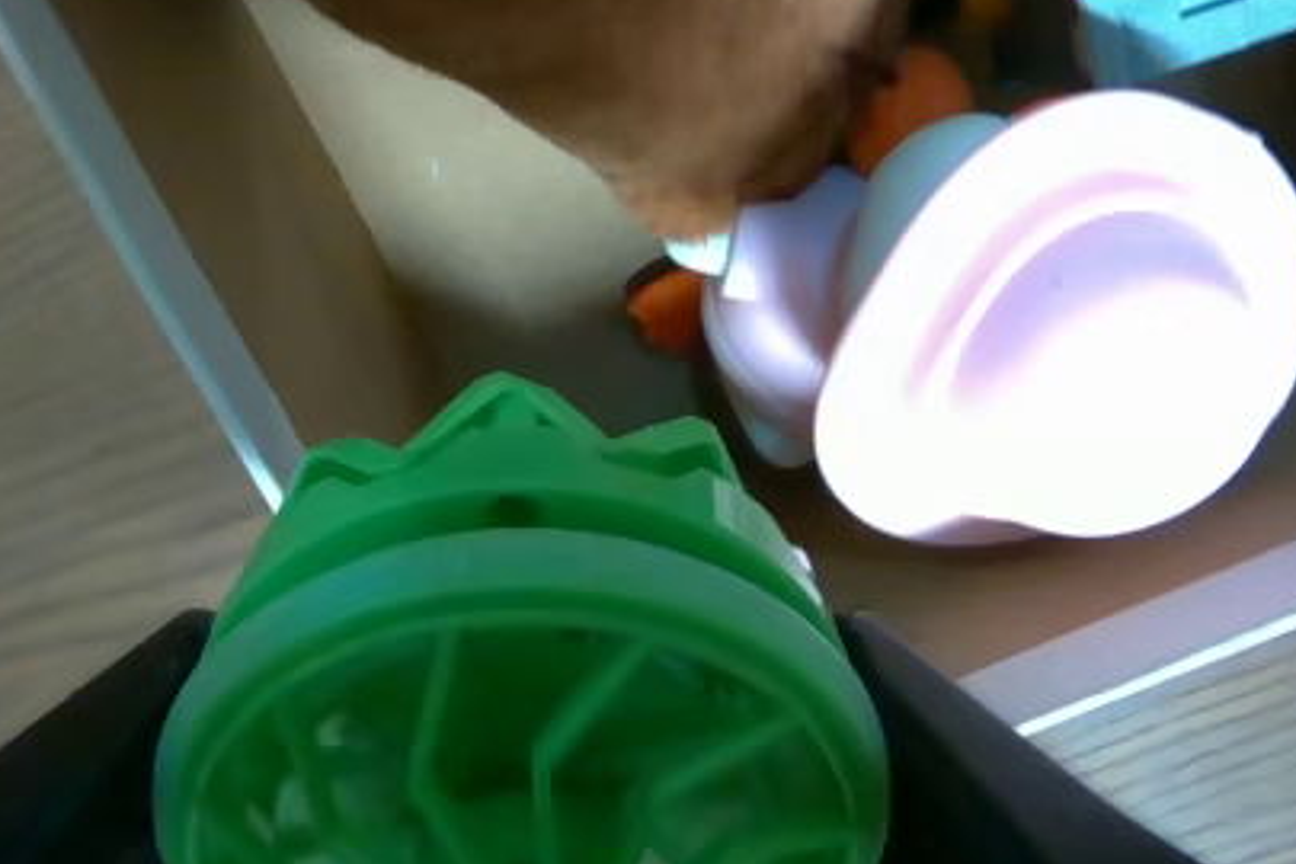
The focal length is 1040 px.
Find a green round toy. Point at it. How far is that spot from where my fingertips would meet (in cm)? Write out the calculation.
Where the fingertips would meet: pixel (498, 668), depth ≈ 9.5 cm
Green round toy: pixel (523, 683), depth ≈ 6.7 cm
Forward = object depth − fingertip depth = 6.7 − 9.5 = -2.8 cm
Right of the fingertips ≈ 0.2 cm
Down from the fingertips ≈ -0.9 cm
Distance = √(forward² + right² + down²) = √((-2.8)² + 0.2² + (-0.9)²) = 2.9 cm
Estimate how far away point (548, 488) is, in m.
0.07
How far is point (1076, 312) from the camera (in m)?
0.12
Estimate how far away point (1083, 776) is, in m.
0.25
